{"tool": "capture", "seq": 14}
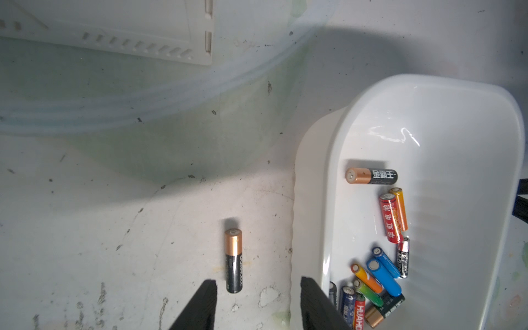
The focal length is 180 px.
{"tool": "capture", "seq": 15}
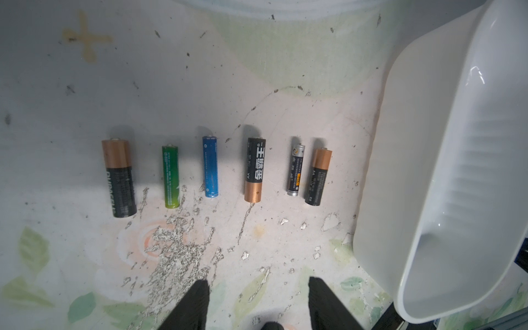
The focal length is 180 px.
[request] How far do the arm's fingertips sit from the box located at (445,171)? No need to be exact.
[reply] 26 centimetres
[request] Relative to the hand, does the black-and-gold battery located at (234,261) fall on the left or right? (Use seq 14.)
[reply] left
